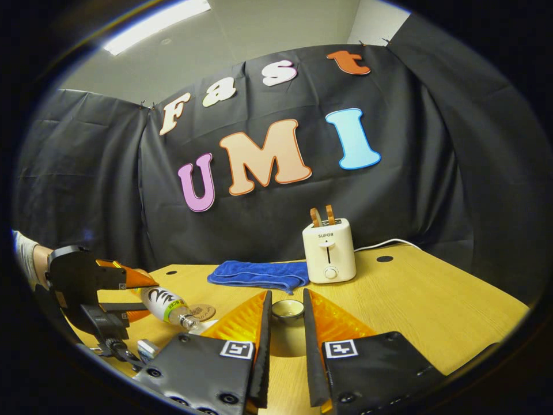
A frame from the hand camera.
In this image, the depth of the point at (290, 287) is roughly 0.429 metres.
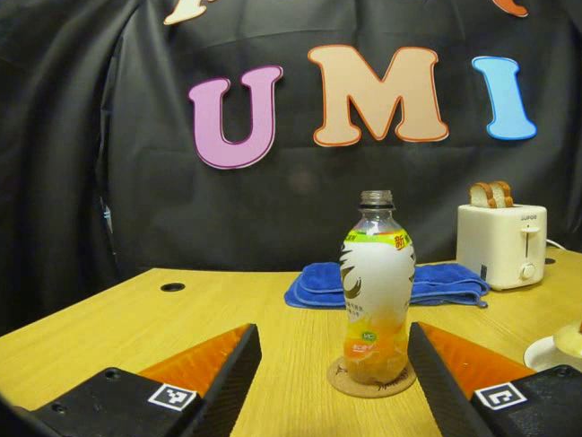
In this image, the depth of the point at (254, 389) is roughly 0.238 metres.
